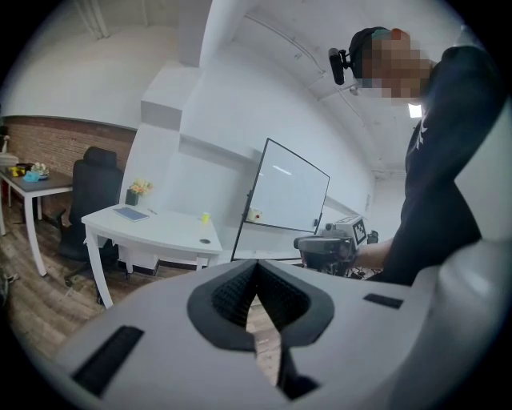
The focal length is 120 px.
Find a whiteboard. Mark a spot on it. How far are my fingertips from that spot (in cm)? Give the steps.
Where the fingertips would meet: pixel (263, 256), depth ≈ 11.0 cm
Whiteboard: pixel (290, 186), depth ≈ 134.9 cm
Forward = object depth − fingertip depth = 134.9 − 11.0 = 123.9 cm
Right of the fingertips ≈ 39.7 cm
Down from the fingertips ≈ -22.0 cm
Straight-line distance = √(forward² + right² + down²) = √(123.9² + 39.7² + (-22.0)²) = 132.0 cm
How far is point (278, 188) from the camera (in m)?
1.278
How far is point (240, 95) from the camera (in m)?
1.083
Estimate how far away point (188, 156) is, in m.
1.105
